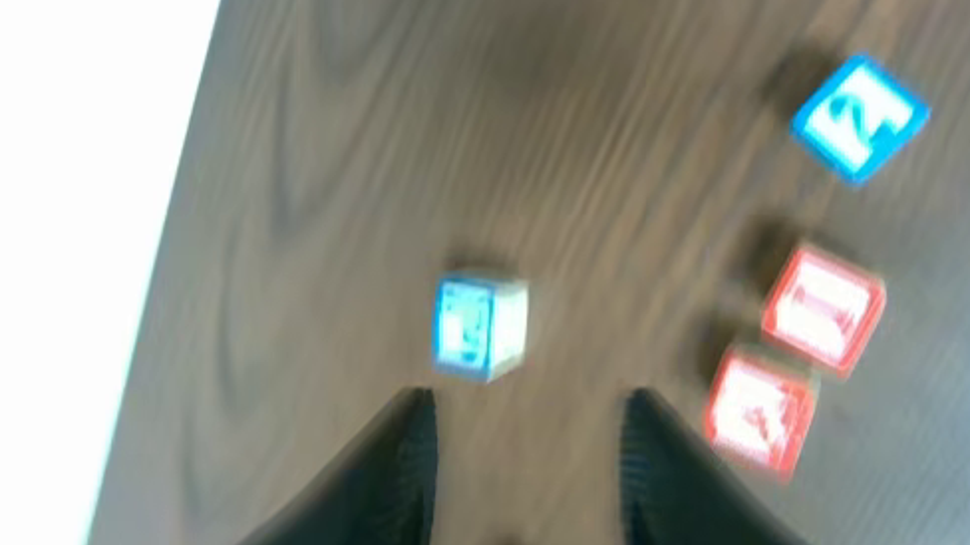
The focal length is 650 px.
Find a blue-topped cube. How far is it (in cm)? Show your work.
Location: (861, 118)
Edge pixels: (823, 159), (894, 82)
Size in the image = √((894 - 823)² + (159 - 82)²) = 105 px
Real size ≈ 3.2 cm
Depth = focal length × real size / size in the image = 650 × 3.2 / 105 = 19.8 cm
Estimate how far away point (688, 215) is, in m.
0.260
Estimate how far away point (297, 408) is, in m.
0.360
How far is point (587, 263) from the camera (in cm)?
28.0
